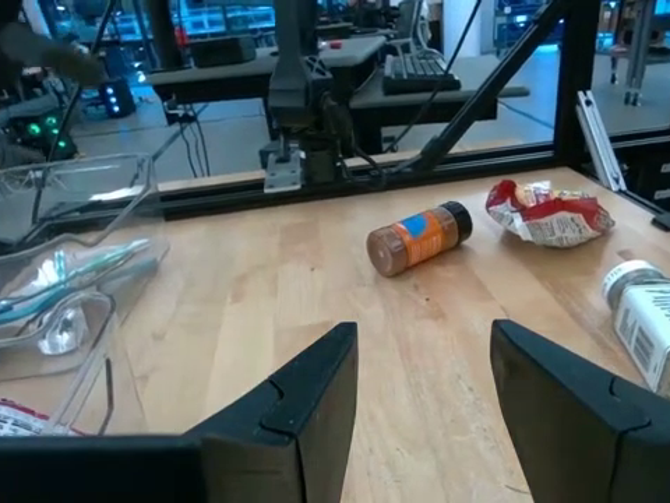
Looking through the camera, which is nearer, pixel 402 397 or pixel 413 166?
pixel 402 397

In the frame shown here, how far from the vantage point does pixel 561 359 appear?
78 mm

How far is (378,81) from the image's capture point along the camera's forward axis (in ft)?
3.317

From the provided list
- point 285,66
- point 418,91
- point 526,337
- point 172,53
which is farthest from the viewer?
point 172,53

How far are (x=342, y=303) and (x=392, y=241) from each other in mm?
73

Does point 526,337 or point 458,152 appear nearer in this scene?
point 526,337

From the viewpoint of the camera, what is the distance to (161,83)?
0.970m

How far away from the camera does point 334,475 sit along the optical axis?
7.9cm

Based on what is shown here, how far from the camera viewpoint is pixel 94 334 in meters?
0.411

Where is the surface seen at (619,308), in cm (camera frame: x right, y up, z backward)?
(20.3, -4.1, -30.4)

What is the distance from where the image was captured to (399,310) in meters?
0.380

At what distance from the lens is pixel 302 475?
0.198 ft

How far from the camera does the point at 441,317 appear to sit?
1.192 feet

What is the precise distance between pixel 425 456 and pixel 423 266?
214 mm

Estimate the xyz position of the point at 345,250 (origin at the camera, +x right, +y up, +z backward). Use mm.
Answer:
(12, 1, -488)

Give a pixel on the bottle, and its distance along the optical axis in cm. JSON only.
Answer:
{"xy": [416, 239], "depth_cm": 41.4}

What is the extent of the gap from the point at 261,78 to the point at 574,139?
2.010 ft

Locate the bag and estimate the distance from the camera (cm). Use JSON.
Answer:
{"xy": [552, 211], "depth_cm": 37.7}

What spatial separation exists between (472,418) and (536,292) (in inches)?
6.02
